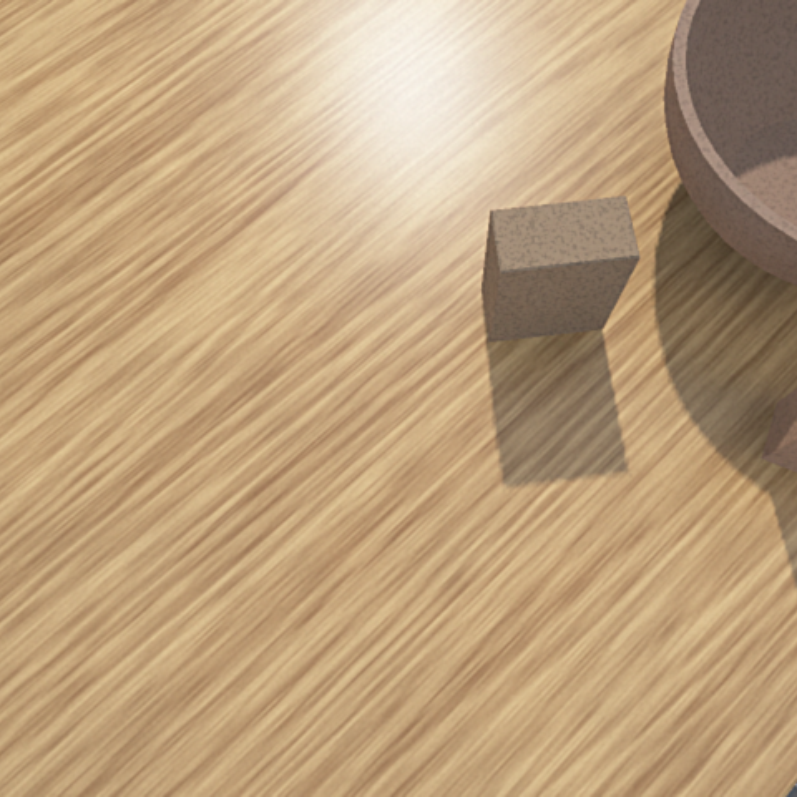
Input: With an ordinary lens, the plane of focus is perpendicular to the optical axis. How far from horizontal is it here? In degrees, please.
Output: 18 degrees
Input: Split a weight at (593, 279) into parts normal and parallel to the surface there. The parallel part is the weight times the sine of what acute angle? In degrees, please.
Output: 90 degrees
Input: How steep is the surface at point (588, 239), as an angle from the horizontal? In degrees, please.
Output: 0 degrees
